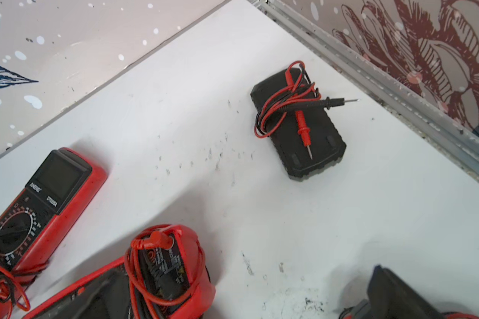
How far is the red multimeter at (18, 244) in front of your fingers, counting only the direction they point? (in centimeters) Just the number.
14.4
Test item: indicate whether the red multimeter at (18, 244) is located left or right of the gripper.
left
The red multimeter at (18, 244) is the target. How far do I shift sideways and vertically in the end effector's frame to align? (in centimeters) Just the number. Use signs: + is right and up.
[-26.2, -14.6]
